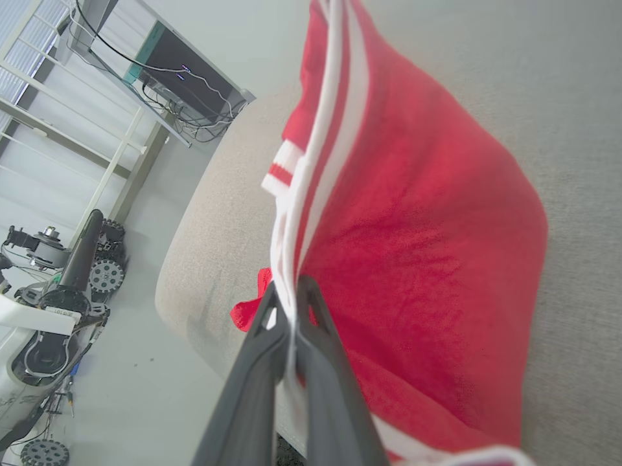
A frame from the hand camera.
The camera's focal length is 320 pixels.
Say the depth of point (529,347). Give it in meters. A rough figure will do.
0.2 m

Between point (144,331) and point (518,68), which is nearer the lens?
point (518,68)

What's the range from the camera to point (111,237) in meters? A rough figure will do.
1.9 m

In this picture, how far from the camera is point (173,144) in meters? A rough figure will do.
2.1 m

